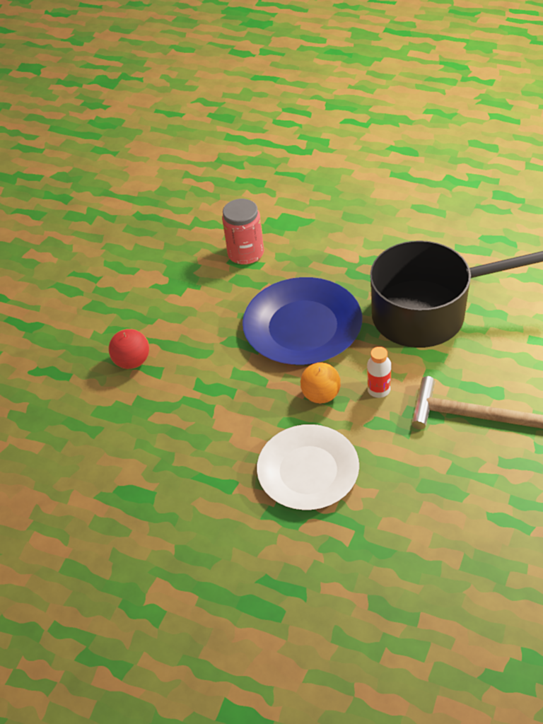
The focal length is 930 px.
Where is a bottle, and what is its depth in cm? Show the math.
Pixel: (379, 373)
Endpoints: (368, 372), (390, 372)
Span in the image = 390 - 368 = 22 px
Real span ~ 4.3 cm
Distance = focal length * real span / span in the image = 930 * 4.3 / 22 = 181.8 cm
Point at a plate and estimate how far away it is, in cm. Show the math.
Pixel: (307, 466)
Endpoints: (257, 467), (358, 467)
Span in the image = 358 - 257 = 101 px
Real span ~ 18.6 cm
Distance = focal length * real span / span in the image = 930 * 18.6 / 101 = 171.3 cm
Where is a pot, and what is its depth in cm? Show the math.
Pixel: (426, 287)
Endpoints: (449, 338), (457, 252)
Span in the image = sqrt((457 - 449)**2 + (338 - 252)**2) = 86 px
Real span ~ 17.9 cm
Distance = focal length * real span / span in the image = 930 * 17.9 / 86 = 193.6 cm
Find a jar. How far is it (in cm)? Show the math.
Pixel: (242, 231)
Endpoints: (238, 199), (248, 263)
Span in the image = sqrt((248 - 238)**2 + (263 - 199)**2) = 65 px
Real span ~ 14.4 cm
Distance = focal length * real span / span in the image = 930 * 14.4 / 65 = 206.0 cm
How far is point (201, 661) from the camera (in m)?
1.49
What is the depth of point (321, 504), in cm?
164.6
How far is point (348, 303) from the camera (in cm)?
196.0
